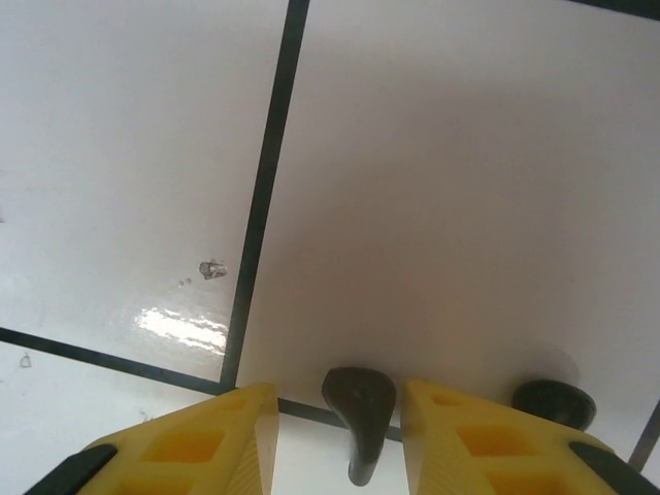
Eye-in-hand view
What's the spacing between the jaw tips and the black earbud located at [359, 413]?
0.7 cm
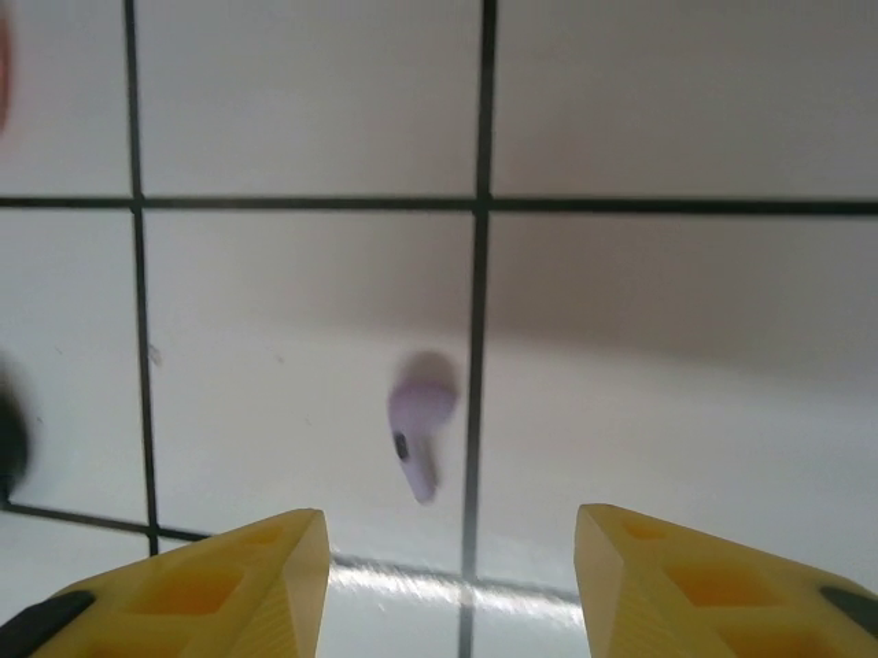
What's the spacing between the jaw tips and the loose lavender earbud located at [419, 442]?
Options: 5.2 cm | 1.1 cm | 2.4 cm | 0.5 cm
5.2 cm
